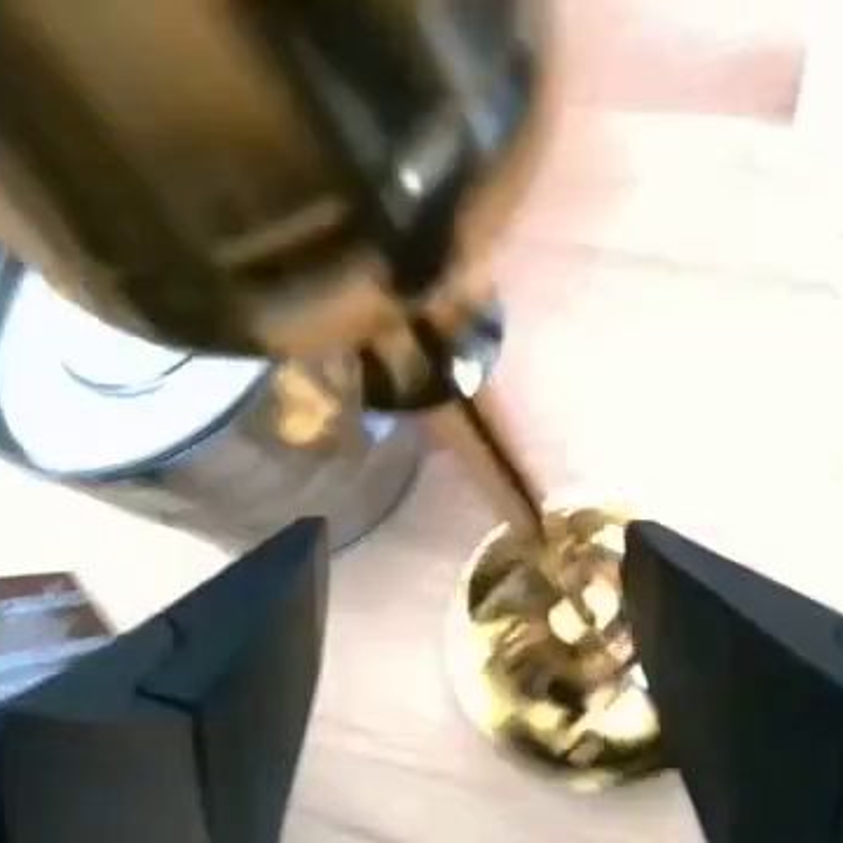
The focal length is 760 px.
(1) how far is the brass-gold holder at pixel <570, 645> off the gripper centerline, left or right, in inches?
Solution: right 1 inch
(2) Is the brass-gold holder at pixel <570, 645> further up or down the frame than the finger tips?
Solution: down
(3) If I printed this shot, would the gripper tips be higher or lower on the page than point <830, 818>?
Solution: higher
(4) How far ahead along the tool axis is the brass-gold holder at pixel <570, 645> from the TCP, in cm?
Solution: about 5 centimeters
